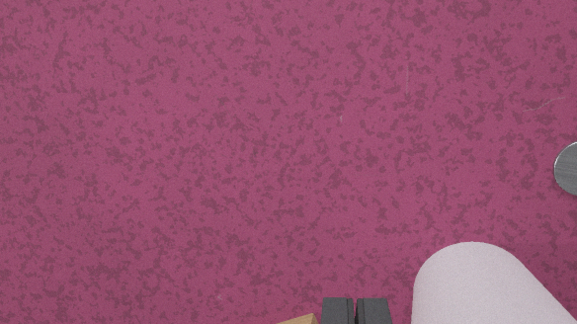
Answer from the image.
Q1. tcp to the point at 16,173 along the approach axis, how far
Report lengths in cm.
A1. 10.2

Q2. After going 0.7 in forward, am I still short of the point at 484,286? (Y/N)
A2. Y

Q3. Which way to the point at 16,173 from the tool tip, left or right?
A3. left

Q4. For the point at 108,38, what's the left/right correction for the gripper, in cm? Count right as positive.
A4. -11.0

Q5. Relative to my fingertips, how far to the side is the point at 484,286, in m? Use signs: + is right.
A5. 0.052

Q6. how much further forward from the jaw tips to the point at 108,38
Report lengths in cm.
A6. 12.4

